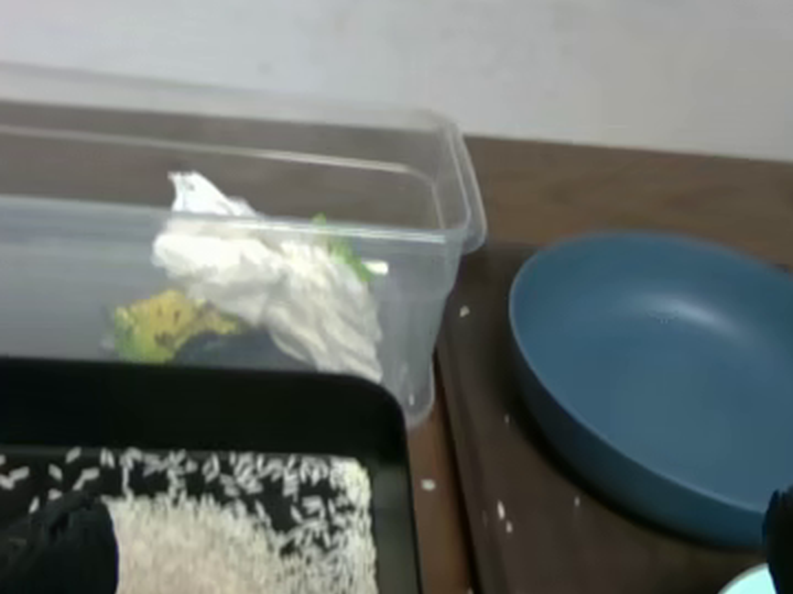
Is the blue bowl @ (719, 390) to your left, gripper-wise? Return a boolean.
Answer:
false
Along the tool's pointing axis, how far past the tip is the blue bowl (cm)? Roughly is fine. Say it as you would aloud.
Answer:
twenty-four centimetres
